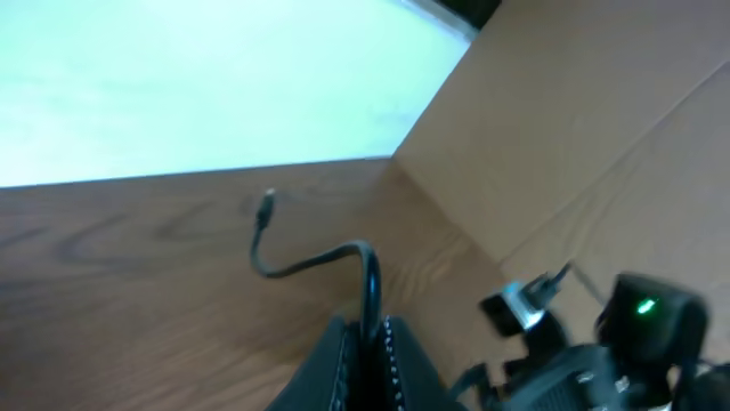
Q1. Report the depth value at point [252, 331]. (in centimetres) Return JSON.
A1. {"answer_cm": 44.7}

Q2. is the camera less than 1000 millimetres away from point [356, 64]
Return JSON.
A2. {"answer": true}

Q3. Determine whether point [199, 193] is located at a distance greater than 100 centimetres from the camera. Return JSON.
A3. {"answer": false}

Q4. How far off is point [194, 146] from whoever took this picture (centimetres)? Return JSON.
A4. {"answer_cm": 54.8}

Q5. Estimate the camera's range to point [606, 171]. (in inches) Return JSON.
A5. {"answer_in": 29.8}

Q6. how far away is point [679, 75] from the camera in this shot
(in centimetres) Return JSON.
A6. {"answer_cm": 66.7}

